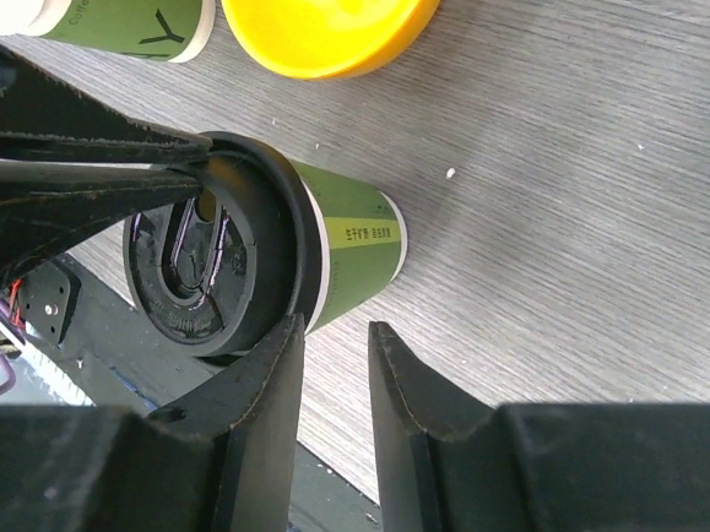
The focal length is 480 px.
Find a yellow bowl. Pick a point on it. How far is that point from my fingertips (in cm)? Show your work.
Where the fingertips would meet: at (333, 332), depth ≈ 14.9 cm
Yellow bowl: at (309, 30), depth ≈ 23.4 cm
Forward = object depth - fingertip depth = 23.4 - 14.9 = 8.5 cm
Right of the fingertips ≈ -1.4 cm
Down from the fingertips ≈ -13.8 cm
Total distance = √(forward² + right² + down²) = √(8.5² + (-1.4)² + (-13.8)²) = 16.3 cm
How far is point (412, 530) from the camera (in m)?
0.067
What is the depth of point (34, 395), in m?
0.449
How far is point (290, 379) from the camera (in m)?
0.110
